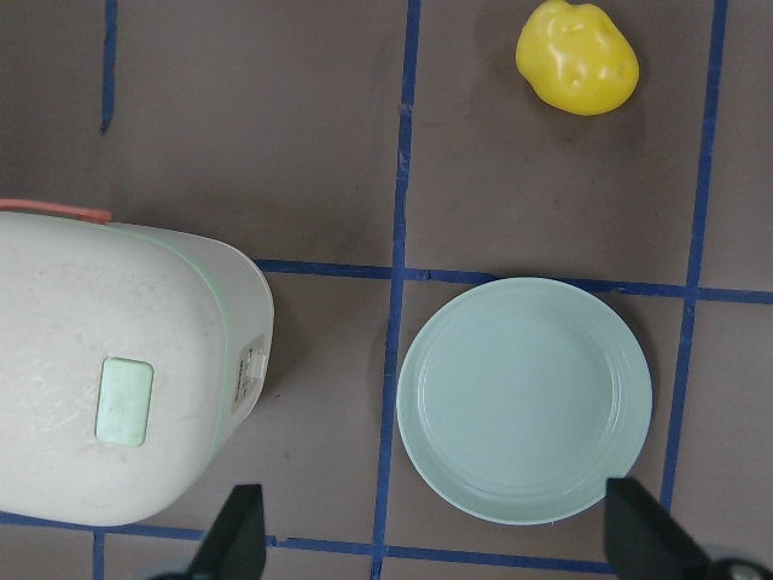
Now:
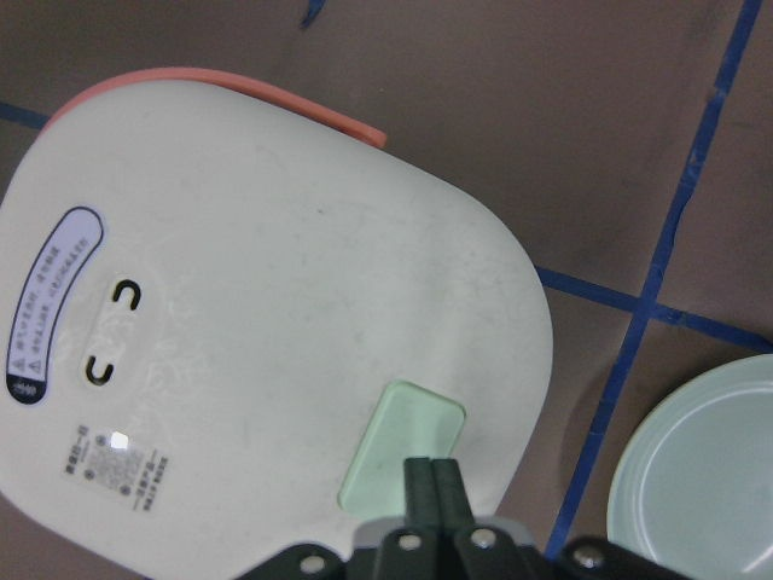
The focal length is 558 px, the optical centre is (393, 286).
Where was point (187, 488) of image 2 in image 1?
[10, 448]
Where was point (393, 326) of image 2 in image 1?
[96, 327]
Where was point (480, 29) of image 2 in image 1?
[226, 104]
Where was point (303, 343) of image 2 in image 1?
[50, 349]
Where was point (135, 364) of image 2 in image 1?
out of view
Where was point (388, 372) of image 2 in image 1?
[101, 354]
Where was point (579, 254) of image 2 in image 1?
[340, 246]
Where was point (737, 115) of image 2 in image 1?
[423, 119]
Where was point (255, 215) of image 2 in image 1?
[6, 283]
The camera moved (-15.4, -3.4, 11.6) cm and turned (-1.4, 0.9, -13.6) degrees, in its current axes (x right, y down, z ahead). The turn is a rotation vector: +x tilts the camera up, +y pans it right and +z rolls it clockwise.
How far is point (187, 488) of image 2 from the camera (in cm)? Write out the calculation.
In image 1: (10, 448)
Lens distortion: small
Corrected for the turn = (10, 448) rotated by (1.4, -0.9, 13.6) degrees = (-27, 339)
Parallax in x = -27 - 187 = -214 px
Pixels from centre = -27 - 393 = -420 px
Depth = (focal length * move right - pixels from centre * move ahead) / parallax = (558 * (-15.4) - (-420) * 11.6) / (-214) = (-8593.2 - (-4872)) / (-214) = -3721.2 / (-214) = 17.4 cm
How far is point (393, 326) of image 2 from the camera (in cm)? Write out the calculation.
In image 1: (96, 327)
Lens distortion: small
Corrected for the turn = (96, 327) rotated by (1.4, -0.9, 13.6) degrees = (85, 241)
Parallax in x = 85 - 393 = -308 px
Pixels from centre = 85 - 393 = -308 px
Depth = (focal length * move right - pixels from centre * move ahead) / parallax = (558 * (-15.4) - (-308) * 11.6) / (-308) = (-8593.2 - (-3572.8)) / (-308) = -5020.4 / (-308) = 16.3 cm
